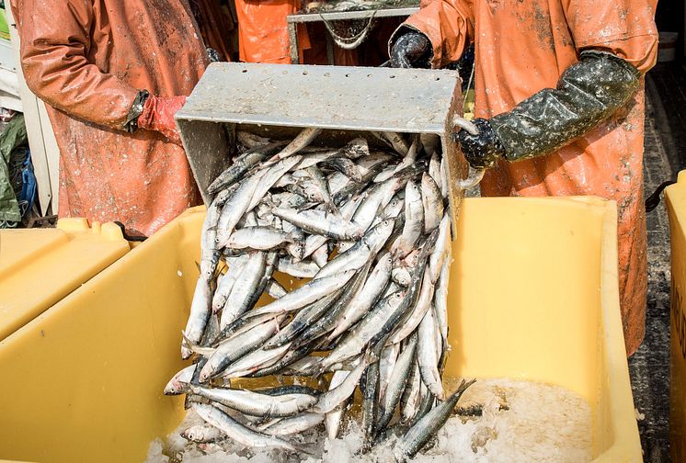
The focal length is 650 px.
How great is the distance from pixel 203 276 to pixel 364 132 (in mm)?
933

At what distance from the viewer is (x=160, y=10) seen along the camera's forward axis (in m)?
3.62

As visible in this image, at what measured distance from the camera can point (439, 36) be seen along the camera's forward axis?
3182 millimetres

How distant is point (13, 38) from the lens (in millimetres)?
5473

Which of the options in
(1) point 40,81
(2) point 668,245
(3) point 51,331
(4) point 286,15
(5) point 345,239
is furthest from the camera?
(4) point 286,15

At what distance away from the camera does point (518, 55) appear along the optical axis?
116 inches

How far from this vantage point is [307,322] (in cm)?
227

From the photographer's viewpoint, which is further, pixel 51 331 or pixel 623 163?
pixel 623 163

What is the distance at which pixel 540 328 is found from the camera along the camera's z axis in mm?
2688

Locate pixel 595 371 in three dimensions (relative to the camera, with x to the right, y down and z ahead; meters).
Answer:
(0.94, 0.52, 2.43)

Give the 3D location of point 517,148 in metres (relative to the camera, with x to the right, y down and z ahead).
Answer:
(0.70, -0.33, 2.62)

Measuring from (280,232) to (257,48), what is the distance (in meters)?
4.18

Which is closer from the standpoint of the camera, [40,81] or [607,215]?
[607,215]

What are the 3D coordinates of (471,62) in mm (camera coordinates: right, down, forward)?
(1166, -1541, 5945)

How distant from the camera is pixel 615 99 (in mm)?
2576

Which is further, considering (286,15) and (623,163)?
(286,15)

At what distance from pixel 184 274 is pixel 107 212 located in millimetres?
1096

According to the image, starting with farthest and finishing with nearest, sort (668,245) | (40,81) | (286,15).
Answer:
(286,15) → (668,245) → (40,81)

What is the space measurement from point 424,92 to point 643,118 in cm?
116

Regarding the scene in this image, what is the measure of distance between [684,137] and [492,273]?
15.9 feet

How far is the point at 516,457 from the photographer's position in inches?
91.7

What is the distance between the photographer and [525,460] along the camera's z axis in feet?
7.59

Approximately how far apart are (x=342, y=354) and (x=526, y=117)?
119cm
